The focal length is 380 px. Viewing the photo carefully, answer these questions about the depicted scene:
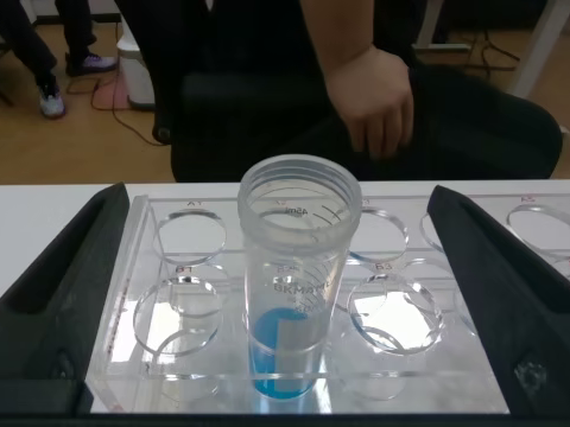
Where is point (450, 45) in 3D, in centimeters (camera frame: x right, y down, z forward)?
(100.7, -103.1, 243.9)

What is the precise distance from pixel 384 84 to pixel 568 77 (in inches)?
90.80

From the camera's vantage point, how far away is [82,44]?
192.2cm

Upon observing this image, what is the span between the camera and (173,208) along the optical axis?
6.51 inches

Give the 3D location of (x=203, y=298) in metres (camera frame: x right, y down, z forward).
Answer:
(-0.042, 0.043, 0.192)

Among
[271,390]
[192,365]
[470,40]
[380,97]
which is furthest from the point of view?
[470,40]

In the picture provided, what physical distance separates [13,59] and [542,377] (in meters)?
2.799

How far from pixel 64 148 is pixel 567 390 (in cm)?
176.2

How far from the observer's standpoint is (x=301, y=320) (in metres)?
0.118

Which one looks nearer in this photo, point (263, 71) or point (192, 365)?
point (192, 365)

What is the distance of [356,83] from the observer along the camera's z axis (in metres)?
0.404

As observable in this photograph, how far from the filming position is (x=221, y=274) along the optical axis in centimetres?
20.0

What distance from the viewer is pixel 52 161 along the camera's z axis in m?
1.450

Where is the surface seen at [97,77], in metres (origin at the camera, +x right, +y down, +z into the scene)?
(-1.024, -0.745, 1.999)

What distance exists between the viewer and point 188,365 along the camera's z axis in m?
0.171

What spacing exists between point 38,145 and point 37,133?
9.7 cm

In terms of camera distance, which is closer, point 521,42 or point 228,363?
point 228,363

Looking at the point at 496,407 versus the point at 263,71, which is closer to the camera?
the point at 496,407

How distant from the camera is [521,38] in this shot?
258.9cm

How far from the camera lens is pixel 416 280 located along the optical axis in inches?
8.35

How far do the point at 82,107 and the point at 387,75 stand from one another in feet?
5.840

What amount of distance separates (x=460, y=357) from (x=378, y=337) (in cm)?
3.7

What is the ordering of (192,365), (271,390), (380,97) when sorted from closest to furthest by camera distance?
(271,390) < (192,365) < (380,97)
